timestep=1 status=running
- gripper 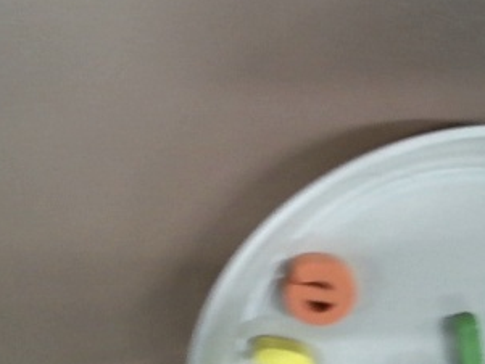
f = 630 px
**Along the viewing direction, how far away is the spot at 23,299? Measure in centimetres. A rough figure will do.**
23

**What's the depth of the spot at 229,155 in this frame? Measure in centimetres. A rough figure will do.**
21

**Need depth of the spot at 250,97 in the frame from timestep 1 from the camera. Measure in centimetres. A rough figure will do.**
21

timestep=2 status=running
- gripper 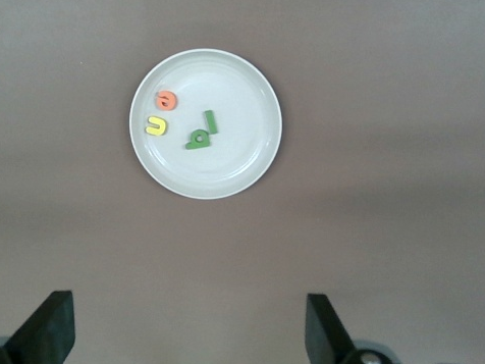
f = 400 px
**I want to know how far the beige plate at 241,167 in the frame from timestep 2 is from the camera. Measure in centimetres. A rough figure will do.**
54

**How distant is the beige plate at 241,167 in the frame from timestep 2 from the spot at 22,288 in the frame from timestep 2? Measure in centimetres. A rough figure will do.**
39

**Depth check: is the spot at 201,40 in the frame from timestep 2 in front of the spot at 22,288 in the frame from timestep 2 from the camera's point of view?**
yes

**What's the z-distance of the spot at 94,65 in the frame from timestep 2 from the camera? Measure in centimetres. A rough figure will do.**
50

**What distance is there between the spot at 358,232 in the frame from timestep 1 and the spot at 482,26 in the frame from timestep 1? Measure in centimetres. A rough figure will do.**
8

